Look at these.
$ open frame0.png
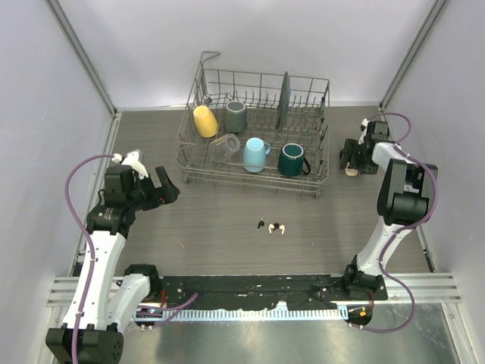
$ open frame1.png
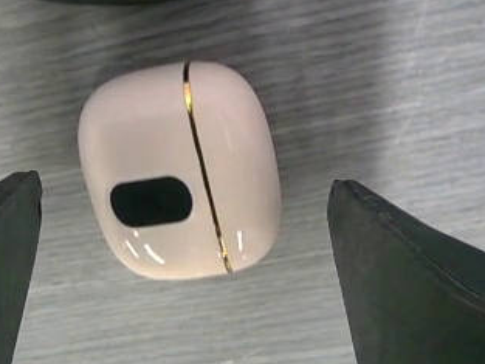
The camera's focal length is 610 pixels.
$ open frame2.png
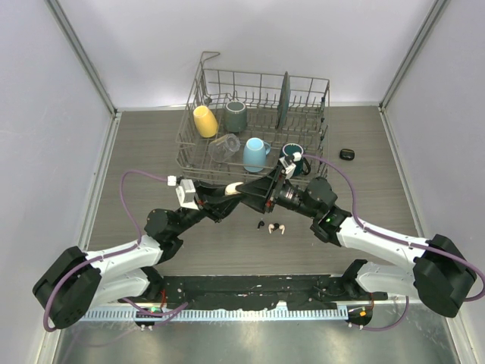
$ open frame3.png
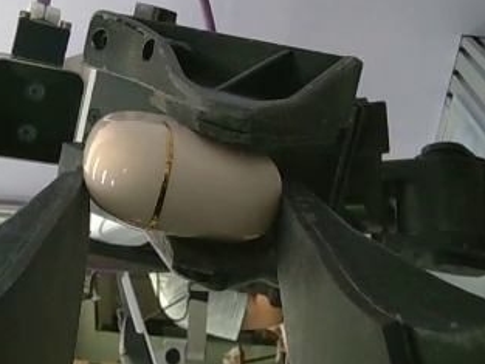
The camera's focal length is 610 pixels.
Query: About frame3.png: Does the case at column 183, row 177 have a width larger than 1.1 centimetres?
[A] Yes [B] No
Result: [A] Yes
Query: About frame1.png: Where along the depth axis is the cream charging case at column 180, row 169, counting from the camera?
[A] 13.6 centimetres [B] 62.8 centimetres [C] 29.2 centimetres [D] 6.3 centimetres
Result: [A] 13.6 centimetres
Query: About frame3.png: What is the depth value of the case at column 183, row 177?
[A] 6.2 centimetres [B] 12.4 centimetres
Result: [B] 12.4 centimetres
